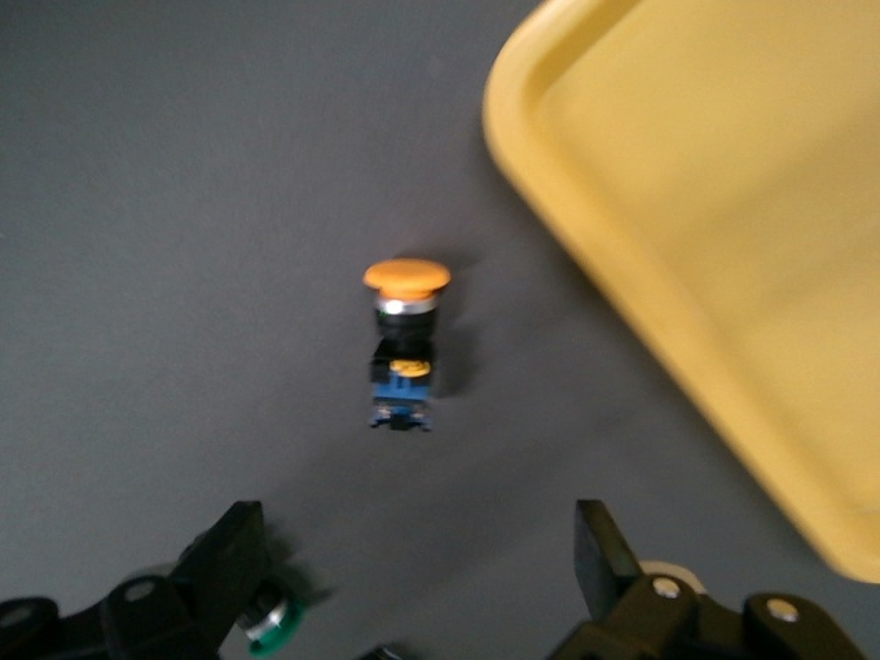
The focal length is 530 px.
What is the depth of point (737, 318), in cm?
26.3
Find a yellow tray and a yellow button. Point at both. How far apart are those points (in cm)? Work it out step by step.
Yellow tray: at (692, 140), depth ≈ 23.8 cm
Yellow button: at (399, 278), depth ≈ 24.0 cm
Offset across the image ≈ 14.6 cm
Depth offset = 24.0 − 23.8 = 0.2 cm
Straight-line distance = √(offset across the image² + depth offset²) = √(14.6² + 0.2²) = 14.6 cm
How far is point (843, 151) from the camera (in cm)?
23.7
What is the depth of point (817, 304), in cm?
25.9
